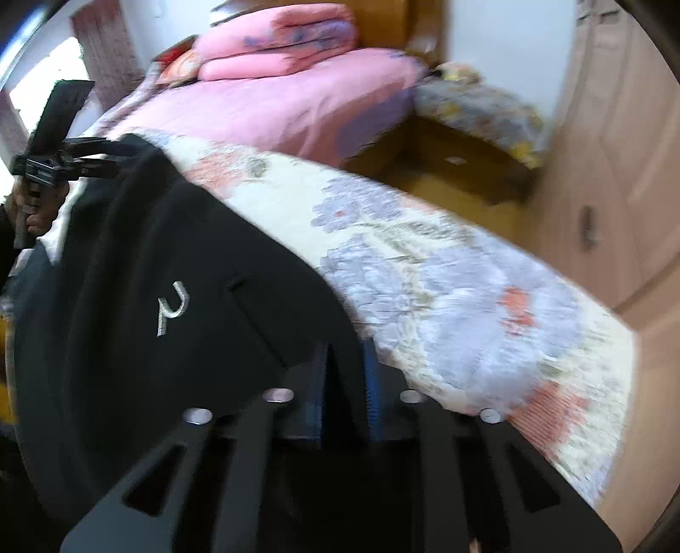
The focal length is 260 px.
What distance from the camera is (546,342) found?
127 mm

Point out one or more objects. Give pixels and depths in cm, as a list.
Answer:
- black pants [148, 238]: 17.9 cm

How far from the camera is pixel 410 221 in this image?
7.21 inches

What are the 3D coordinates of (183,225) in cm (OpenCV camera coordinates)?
(-13.0, -4.6, 18.6)

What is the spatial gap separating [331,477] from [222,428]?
6.0 cm

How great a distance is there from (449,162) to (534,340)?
113.1 centimetres

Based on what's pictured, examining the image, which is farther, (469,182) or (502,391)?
(469,182)

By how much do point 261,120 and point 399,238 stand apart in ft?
1.839

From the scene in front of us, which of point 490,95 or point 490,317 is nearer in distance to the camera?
point 490,317

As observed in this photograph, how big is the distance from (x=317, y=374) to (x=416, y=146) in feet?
4.045

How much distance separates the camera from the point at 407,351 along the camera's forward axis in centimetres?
13.7

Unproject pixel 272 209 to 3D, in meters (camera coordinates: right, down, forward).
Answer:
(-0.056, -0.058, 0.203)

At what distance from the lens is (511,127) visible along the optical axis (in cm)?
69.6

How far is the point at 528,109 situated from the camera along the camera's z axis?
0.753 m

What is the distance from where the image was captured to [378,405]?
2.96 inches

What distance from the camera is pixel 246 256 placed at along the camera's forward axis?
6.56 inches

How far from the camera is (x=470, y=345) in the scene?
0.134 m

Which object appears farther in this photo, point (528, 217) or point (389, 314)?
point (528, 217)
